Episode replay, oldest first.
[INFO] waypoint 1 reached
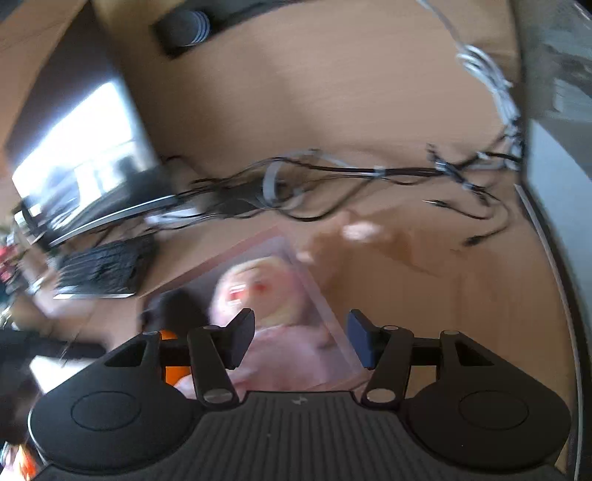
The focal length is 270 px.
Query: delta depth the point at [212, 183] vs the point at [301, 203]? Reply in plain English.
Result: by 9.5 centimetres
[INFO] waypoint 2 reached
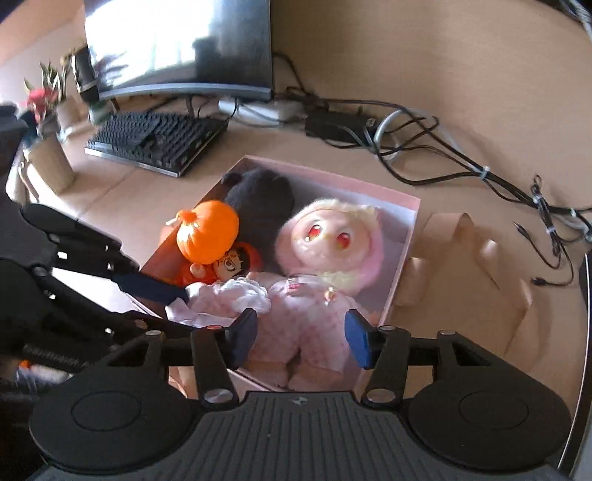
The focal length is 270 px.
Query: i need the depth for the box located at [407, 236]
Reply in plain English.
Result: Somewhere near 23.6 centimetres.
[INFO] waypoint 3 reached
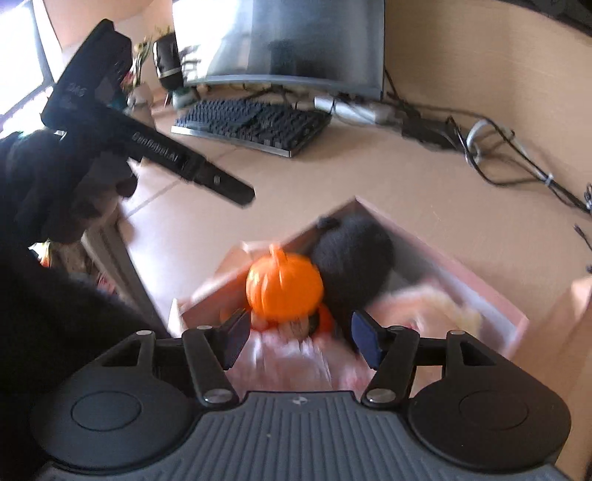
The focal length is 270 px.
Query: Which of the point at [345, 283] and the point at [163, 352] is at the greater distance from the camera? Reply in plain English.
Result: The point at [345, 283] is farther.
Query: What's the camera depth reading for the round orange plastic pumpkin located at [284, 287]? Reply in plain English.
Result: Around 18.1 centimetres.
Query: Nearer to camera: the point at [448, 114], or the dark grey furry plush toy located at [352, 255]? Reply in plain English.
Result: Pretty sure it's the dark grey furry plush toy located at [352, 255].
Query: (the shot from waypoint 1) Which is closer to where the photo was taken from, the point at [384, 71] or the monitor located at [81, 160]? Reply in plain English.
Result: Looks like the point at [384, 71].
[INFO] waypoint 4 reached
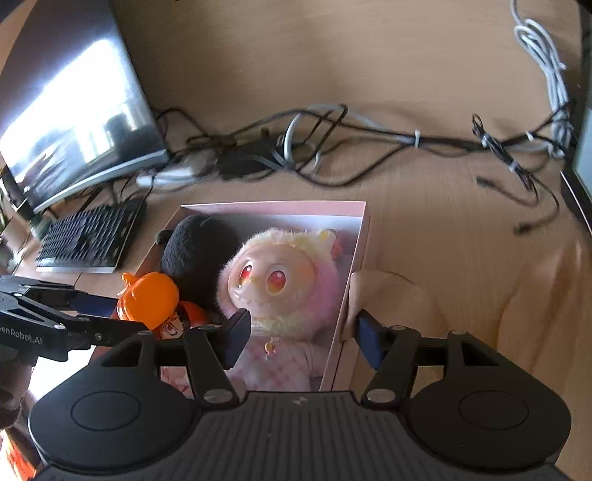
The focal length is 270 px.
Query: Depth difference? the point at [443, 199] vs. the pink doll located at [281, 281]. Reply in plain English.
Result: I'd say 8.7 centimetres.
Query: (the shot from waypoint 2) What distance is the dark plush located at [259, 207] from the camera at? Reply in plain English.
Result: It's about 24.9 centimetres away.
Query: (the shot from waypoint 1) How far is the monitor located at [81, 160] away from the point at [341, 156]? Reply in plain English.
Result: Somewhere around 51.6 centimetres.
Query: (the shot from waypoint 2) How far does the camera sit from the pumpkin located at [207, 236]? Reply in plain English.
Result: Estimated at 20.9 centimetres.
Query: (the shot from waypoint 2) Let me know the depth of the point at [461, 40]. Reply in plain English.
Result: Maybe 23.1 centimetres.
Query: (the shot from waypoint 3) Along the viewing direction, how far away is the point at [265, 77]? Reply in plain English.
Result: Its depth is about 51.7 centimetres.
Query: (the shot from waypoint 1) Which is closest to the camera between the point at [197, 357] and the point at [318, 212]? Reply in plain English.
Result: The point at [197, 357], I think.
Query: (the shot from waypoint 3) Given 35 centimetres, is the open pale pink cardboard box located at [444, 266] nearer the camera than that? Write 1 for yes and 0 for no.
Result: 1
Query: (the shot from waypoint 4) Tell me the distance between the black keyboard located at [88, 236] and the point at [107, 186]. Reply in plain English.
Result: Approximately 18.7 centimetres.
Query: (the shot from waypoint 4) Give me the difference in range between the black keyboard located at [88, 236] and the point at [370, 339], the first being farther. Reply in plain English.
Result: The black keyboard located at [88, 236] is farther by 28.1 centimetres.
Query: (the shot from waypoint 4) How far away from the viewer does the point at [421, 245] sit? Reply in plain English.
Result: Looks like 23.9 centimetres.
